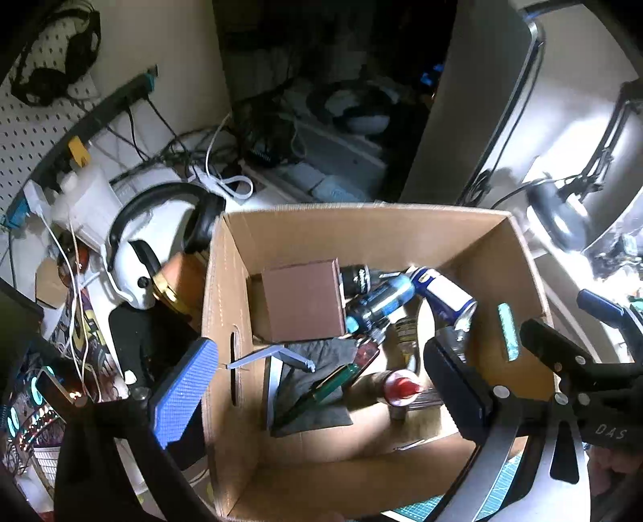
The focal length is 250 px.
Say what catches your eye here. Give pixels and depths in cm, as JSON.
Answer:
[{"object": "blue-and-white spray can", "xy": [442, 295], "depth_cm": 28.2}, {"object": "grey cloth", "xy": [318, 361], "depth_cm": 26.7}, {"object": "brown case", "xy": [302, 301], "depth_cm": 26.7}, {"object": "blue bottle", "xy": [382, 301], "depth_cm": 30.1}, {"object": "open cardboard box", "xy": [225, 321], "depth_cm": 21.0}]

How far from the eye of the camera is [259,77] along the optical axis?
0.46 metres

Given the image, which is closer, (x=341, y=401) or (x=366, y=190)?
(x=341, y=401)

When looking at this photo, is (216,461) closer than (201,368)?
No

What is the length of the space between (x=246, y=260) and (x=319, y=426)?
21.8cm

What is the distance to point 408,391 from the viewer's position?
0.19m

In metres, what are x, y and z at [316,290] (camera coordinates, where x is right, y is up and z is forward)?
(-0.005, -0.023, 0.265)

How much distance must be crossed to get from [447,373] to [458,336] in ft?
0.79

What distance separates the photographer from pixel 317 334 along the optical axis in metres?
0.27

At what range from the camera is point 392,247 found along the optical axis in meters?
0.29

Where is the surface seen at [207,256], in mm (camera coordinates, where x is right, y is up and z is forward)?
(-141, 16, 286)

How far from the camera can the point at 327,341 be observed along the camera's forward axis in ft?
0.91

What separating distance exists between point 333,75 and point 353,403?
702 millimetres

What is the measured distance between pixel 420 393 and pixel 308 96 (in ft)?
2.23

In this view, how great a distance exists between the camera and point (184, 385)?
7.4 centimetres

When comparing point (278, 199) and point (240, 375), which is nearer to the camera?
point (240, 375)

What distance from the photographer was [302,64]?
0.48 m

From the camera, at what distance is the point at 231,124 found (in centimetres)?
51.7
